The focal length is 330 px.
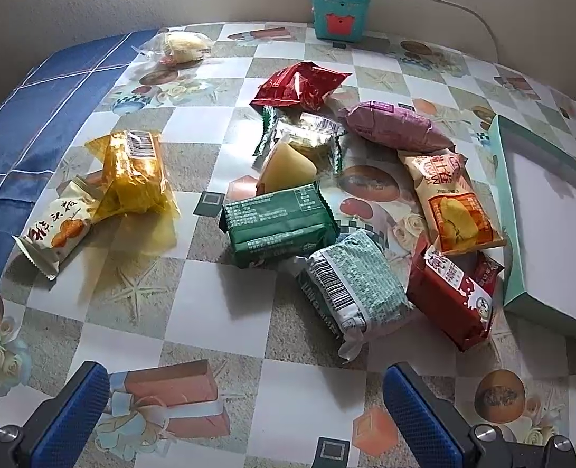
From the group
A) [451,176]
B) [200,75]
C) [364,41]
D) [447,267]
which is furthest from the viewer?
[364,41]

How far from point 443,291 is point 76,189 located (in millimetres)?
298

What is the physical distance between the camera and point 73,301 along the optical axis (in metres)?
0.199

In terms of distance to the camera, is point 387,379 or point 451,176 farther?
point 451,176

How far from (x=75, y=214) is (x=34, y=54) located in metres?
0.596

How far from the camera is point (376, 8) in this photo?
1.387 feet

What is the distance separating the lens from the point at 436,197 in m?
0.228

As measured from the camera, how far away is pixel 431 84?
0.371 meters

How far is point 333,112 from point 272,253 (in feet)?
0.605

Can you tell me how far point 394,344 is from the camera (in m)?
0.195

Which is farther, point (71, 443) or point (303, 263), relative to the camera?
point (303, 263)

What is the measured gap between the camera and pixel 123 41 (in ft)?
1.478

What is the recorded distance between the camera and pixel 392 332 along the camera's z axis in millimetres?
199

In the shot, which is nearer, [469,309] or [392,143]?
[469,309]

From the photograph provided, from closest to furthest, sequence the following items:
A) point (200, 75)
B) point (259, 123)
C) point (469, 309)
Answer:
point (469, 309) → point (259, 123) → point (200, 75)

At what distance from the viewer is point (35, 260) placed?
0.667 ft

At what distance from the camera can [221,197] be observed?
0.254 metres

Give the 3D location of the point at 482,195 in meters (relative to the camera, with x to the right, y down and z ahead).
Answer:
(0.187, -0.041, 0.270)

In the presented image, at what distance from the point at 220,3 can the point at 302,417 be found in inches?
22.65

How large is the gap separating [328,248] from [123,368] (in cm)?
15.3

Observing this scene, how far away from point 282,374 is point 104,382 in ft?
0.376

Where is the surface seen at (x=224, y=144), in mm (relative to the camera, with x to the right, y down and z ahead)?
(-57, -83, 288)

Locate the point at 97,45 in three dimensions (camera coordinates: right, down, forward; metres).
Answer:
(-0.336, -0.370, 0.457)
